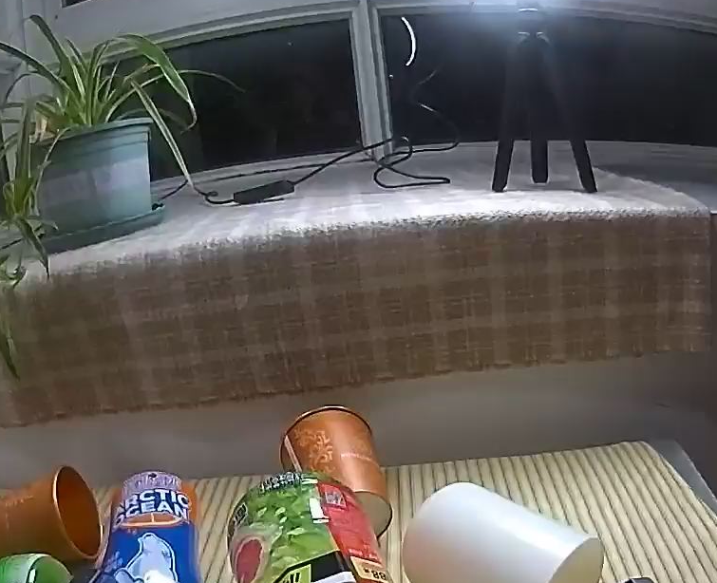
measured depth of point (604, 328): 456 mm
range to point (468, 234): 437 mm
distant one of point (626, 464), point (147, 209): point (147, 209)
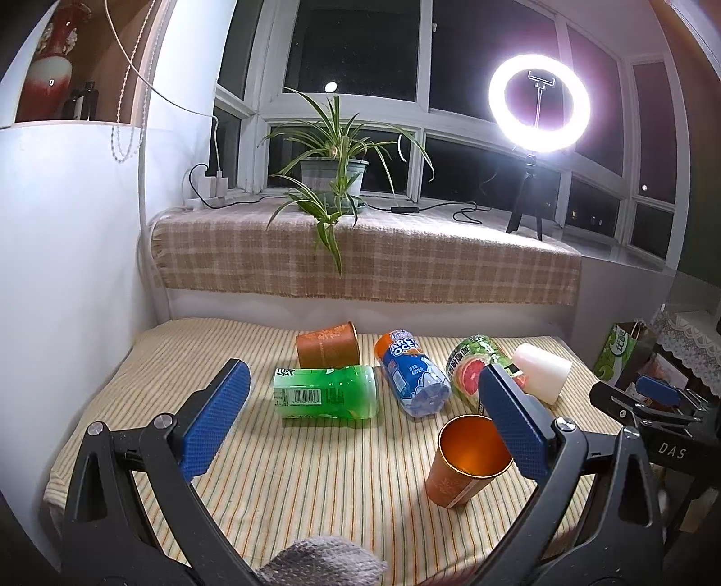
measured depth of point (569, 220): 1244 mm
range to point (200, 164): 547 mm
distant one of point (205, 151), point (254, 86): point (254, 86)
